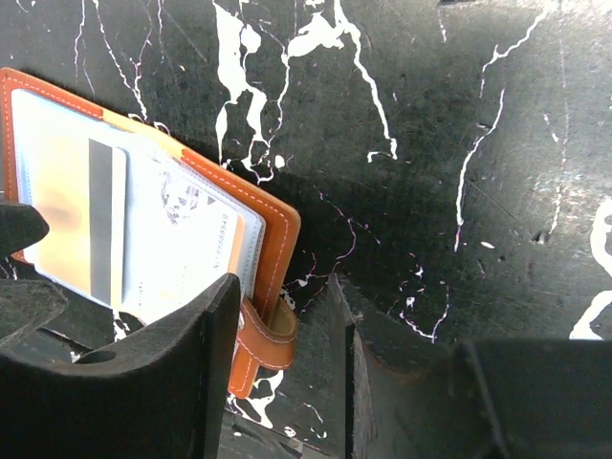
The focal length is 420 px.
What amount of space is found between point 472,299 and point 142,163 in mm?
138

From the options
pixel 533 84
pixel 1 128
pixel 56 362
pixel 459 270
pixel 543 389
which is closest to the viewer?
pixel 543 389

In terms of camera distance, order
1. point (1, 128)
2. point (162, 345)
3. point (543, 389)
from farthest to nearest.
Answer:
1. point (1, 128)
2. point (162, 345)
3. point (543, 389)

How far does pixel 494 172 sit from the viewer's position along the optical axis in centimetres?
13.2

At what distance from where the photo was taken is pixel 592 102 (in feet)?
0.379

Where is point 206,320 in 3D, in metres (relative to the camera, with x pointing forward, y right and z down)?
(0.099, -0.024, 0.022)

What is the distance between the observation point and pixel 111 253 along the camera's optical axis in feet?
0.628

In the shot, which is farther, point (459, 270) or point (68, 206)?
point (68, 206)

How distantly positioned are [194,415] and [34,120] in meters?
0.159

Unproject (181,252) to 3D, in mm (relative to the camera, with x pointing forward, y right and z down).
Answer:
(176, -53, 10)

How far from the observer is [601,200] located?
4.87 inches

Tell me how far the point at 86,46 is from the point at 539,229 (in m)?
0.185

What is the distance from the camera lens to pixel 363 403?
2.93 inches

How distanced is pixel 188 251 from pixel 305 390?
8.8 cm

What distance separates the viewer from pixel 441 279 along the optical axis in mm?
152

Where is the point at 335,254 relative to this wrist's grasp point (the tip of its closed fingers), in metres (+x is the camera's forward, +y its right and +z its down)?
(0.015, 0.020, -0.009)

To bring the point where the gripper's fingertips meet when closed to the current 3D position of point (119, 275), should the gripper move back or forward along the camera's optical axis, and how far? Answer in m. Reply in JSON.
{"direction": "forward", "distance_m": 0.047}

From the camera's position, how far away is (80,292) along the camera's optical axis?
211 mm

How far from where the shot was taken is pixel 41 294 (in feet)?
0.426

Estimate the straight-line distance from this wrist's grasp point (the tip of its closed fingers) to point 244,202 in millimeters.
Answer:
35

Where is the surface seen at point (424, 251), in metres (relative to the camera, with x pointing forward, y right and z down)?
(0.150, 0.043, 0.008)

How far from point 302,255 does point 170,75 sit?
87 mm

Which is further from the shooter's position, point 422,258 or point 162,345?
point 422,258

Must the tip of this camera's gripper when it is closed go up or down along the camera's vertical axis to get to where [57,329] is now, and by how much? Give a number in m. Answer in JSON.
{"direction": "down", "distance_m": 0.044}

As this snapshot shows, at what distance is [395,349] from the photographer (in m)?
0.077

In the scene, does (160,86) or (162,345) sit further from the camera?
(160,86)
